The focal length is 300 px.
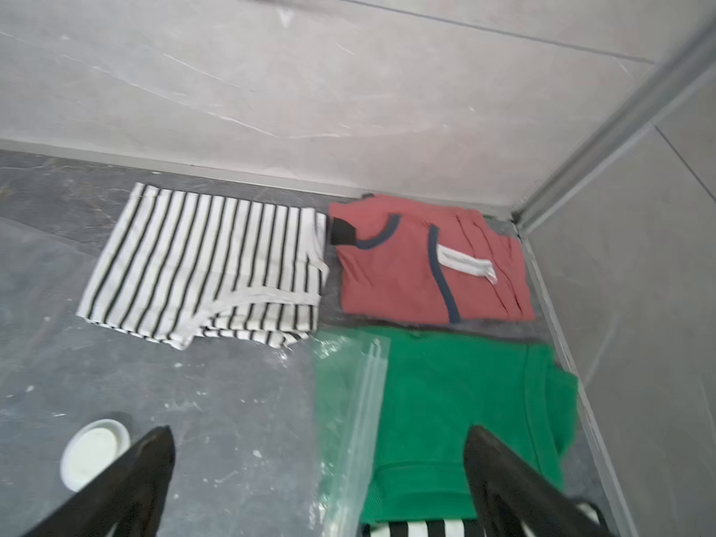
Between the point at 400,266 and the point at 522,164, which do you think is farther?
the point at 522,164

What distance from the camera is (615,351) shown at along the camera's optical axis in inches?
18.54

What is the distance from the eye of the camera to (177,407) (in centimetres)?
28.6

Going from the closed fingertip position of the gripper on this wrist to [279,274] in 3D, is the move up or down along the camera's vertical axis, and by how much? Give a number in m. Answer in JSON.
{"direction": "up", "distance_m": 0.043}

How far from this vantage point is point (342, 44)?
0.337 meters

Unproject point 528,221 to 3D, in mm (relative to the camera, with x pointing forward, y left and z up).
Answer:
(581, -305, 79)

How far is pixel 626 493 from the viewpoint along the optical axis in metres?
0.427

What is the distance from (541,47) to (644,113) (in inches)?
7.11

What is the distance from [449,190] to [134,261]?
0.476 meters

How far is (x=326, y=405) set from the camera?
32.7 cm

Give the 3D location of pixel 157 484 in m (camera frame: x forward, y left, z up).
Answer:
(0.077, 0.055, -0.056)

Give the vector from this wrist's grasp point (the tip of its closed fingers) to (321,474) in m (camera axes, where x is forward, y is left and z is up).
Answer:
(0.202, 0.029, -0.140)

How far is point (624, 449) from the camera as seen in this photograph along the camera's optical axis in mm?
442

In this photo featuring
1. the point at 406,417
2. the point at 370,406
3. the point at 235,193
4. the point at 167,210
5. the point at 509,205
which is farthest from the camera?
the point at 509,205

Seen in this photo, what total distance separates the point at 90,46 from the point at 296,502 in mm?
513

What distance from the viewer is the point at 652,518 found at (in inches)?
15.88

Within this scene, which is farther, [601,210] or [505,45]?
[601,210]

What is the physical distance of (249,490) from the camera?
27.4 centimetres

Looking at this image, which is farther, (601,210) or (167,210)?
(601,210)

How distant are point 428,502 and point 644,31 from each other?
19.73 inches

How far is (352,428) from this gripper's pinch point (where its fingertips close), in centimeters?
24.4

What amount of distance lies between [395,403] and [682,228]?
16.19 inches

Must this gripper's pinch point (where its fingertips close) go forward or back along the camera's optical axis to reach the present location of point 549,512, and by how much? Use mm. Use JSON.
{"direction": "back", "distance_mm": 26}

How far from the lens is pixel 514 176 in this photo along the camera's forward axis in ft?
1.654

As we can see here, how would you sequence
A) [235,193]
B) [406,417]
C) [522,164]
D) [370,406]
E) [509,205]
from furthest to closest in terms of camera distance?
1. [509,205]
2. [522,164]
3. [235,193]
4. [406,417]
5. [370,406]

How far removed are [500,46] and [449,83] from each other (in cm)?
5.7

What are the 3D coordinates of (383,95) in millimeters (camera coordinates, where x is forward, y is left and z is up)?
(387, -30, 205)
